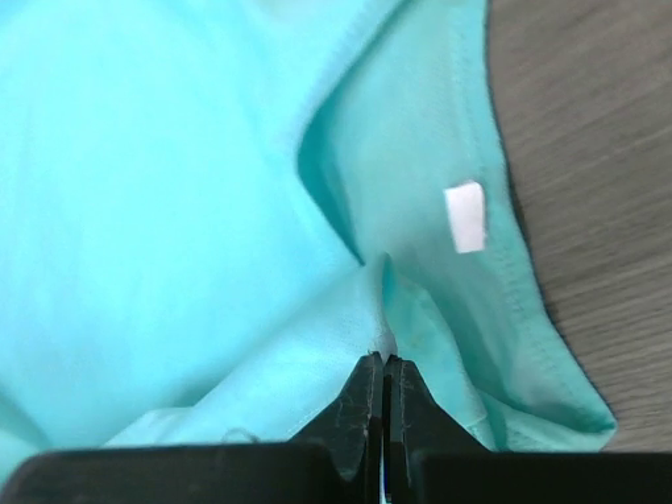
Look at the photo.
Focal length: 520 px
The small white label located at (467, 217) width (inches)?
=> 0.6 inches
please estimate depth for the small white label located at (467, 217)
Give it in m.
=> 0.196 metres
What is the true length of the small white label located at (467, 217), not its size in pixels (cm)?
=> 2.5 centimetres
